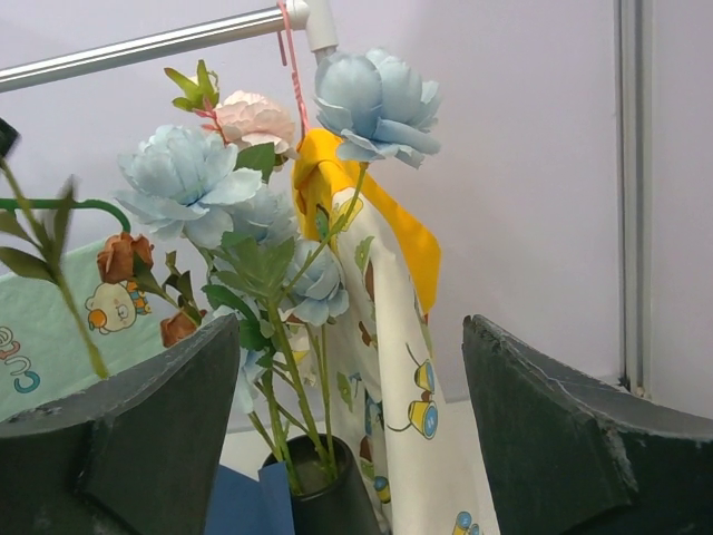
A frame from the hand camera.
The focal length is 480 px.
Question: Does point (48,399) appear deeper in the image than point (195,168)?
Answer: yes

Question: Do you see a vase anywhere?
Answer: yes

Question: At what distance from the camera does point (665,175) appear? A rough figure will do. Answer in a sentence.
Answer: Point (665,175) sits 568 mm from the camera.

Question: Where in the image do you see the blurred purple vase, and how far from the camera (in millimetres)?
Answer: I don't see a blurred purple vase.

